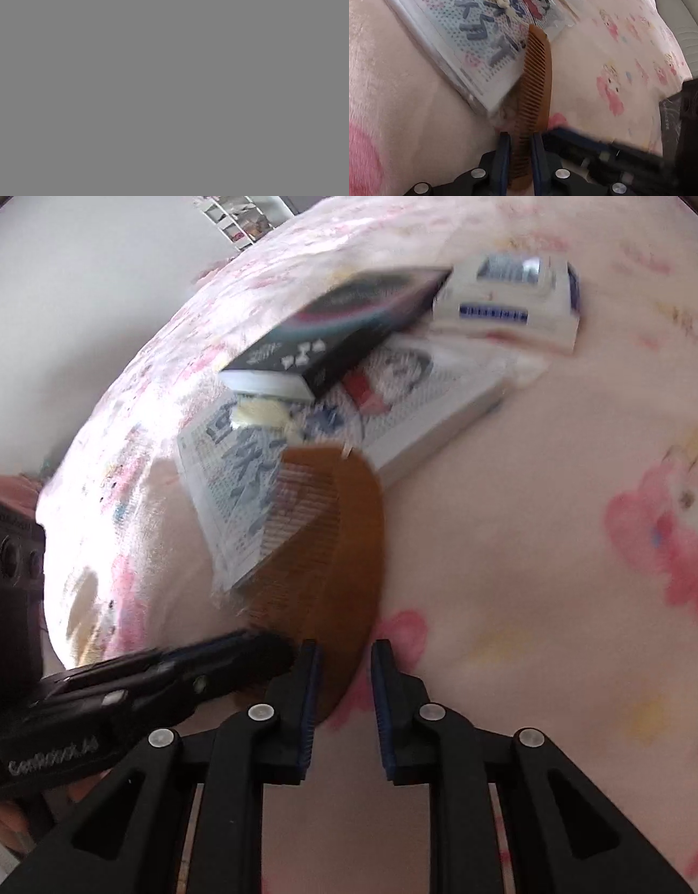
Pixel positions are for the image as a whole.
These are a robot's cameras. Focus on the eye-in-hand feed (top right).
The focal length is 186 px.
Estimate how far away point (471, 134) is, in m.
0.102
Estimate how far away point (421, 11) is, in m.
0.095
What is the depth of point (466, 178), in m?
0.071
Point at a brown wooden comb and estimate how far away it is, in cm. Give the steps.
Pixel: (534, 87)
Edge pixels: (516, 106), (549, 112)
Apparent size = sqrt((549 - 516)^2 + (112 - 106)^2) = 34 px
Physical size ≈ 2.4 cm
Depth = focal length * physical size / apparent size = 186 * 2.4 / 34 = 13.1 cm
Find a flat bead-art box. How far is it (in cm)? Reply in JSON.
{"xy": [447, 21], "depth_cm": 10.5}
